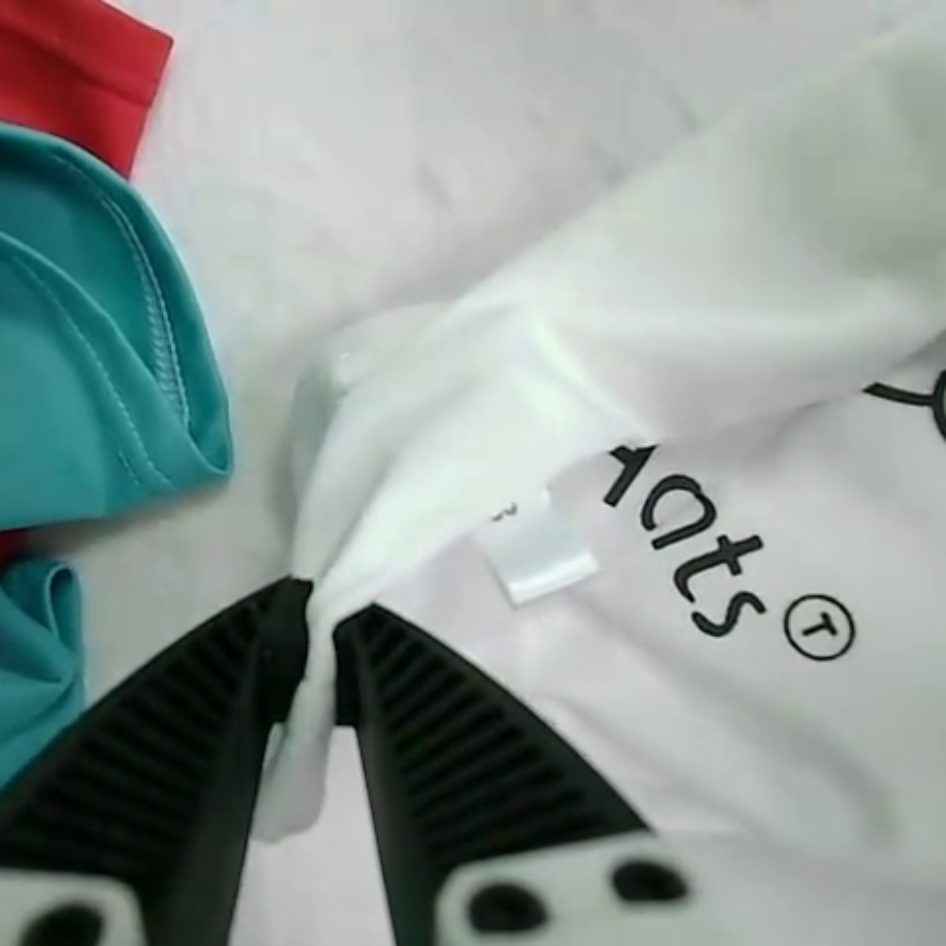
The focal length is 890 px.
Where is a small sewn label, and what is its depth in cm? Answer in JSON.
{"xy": [531, 546], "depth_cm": 17.7}
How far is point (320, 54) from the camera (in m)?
0.205
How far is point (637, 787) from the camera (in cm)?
18.2
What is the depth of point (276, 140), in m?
0.206
